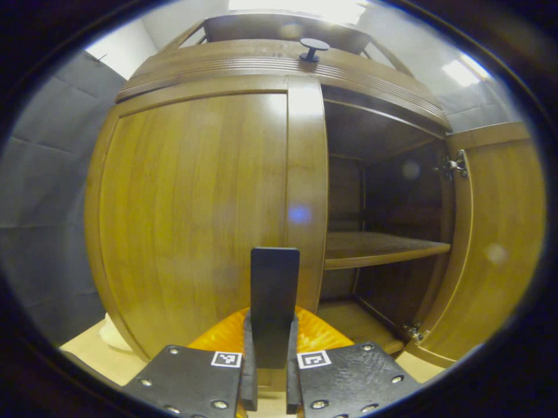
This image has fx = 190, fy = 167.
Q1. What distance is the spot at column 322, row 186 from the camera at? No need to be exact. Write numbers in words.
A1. one hundred sixty-two millimetres

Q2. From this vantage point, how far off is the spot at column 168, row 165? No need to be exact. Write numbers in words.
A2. one hundred fifty-eight millimetres

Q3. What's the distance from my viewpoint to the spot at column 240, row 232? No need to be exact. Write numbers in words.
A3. one hundred fifty-nine millimetres

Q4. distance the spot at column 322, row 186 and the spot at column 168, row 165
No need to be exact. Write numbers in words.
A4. one hundred fifty-two millimetres

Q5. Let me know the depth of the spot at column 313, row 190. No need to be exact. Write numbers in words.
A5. one hundred sixty-two millimetres

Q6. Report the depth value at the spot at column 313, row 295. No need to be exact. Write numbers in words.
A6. one hundred forty-nine millimetres

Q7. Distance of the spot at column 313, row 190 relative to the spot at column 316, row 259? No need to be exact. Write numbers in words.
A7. sixty-nine millimetres

